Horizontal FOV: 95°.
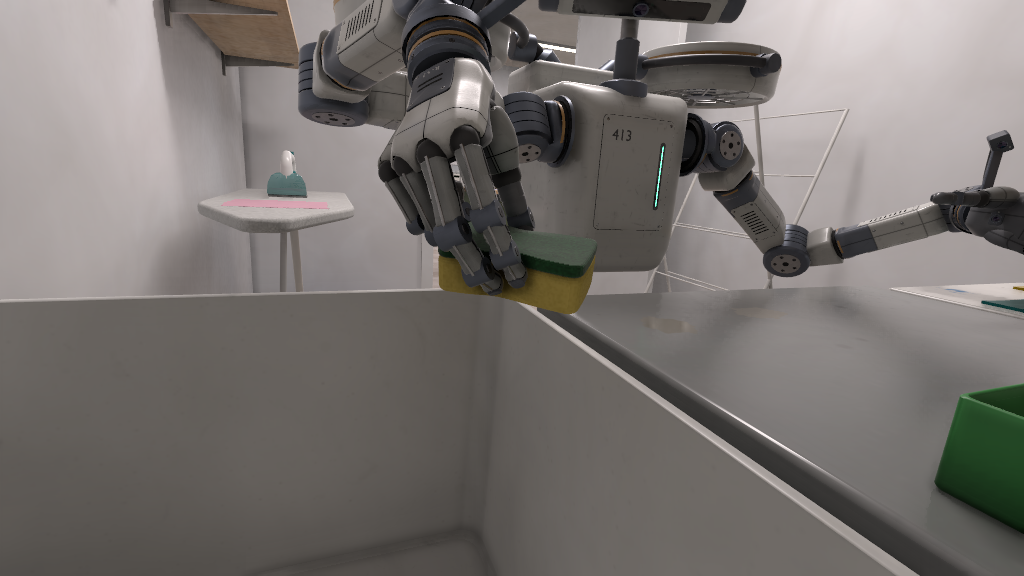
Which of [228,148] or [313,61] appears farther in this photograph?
[228,148]

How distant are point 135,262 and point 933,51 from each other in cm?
231.3

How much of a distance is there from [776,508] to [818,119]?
2122 mm

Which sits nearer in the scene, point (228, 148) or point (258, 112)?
point (228, 148)

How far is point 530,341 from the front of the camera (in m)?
0.47

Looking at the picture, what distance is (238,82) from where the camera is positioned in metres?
2.30

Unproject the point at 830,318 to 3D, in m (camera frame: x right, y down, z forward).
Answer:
(0.371, 0.036, 0.552)

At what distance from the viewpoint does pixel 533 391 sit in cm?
45.5

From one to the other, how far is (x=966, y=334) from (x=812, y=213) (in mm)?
1588

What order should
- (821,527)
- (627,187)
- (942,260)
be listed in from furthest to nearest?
1. (942,260)
2. (627,187)
3. (821,527)

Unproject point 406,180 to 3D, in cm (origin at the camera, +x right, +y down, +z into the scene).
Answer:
(-6.3, -6.4, 28.2)

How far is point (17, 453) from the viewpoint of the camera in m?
0.42

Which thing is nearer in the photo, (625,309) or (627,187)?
(625,309)

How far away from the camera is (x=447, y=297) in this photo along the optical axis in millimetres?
535

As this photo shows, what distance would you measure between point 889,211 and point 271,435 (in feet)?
6.48

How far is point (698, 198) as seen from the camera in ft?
8.14

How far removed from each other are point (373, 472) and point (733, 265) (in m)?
2.15

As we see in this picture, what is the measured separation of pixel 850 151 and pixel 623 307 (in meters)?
1.74

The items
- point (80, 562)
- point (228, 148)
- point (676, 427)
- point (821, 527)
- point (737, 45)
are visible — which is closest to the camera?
point (821, 527)

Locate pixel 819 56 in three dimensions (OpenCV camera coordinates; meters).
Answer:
(1.204, -0.906, 1.856)

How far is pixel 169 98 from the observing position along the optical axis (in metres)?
1.27

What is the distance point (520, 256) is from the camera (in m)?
0.28

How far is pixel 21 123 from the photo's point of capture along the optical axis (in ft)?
2.13
